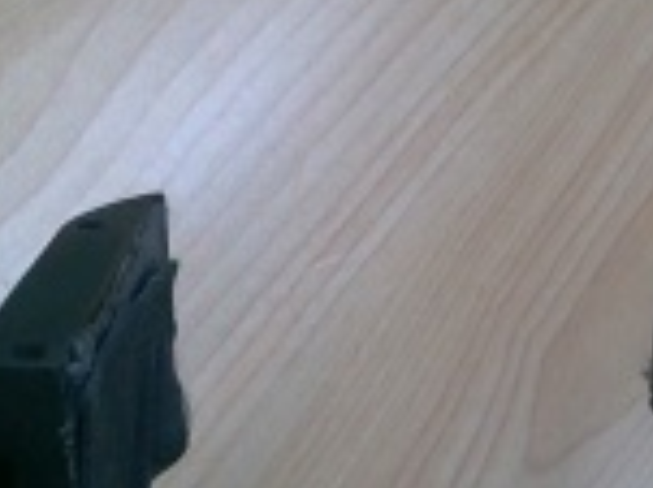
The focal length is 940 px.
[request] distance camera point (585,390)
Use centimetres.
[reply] That's 19.3 cm.
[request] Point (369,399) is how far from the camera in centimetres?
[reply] 17.9 cm, roughly.
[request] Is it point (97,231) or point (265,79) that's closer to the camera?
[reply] Point (97,231) is closest.
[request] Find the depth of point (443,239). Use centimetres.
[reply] 19.7 cm or so.
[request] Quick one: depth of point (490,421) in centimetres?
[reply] It's roughly 18.4 cm from the lens.
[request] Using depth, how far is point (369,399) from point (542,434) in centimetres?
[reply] 3.6 cm
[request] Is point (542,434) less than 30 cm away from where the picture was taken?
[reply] Yes.
